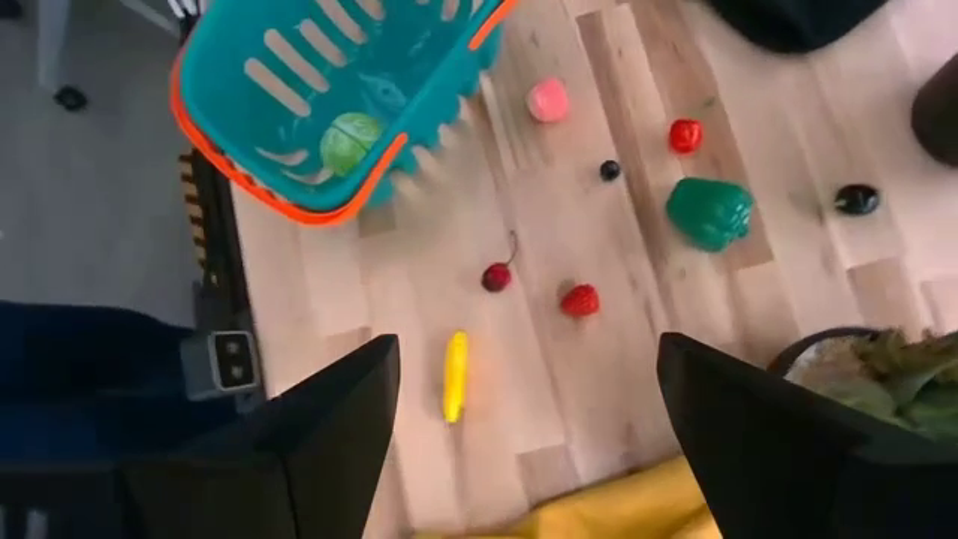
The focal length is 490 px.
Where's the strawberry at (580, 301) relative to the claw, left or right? right
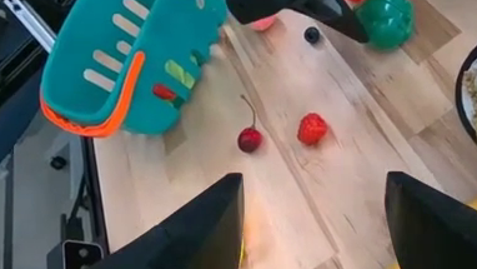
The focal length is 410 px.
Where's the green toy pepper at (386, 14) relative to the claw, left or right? right
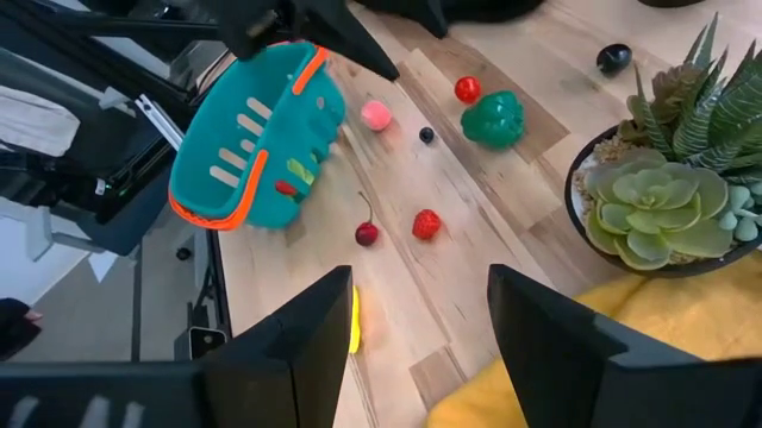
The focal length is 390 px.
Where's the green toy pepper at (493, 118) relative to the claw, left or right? right
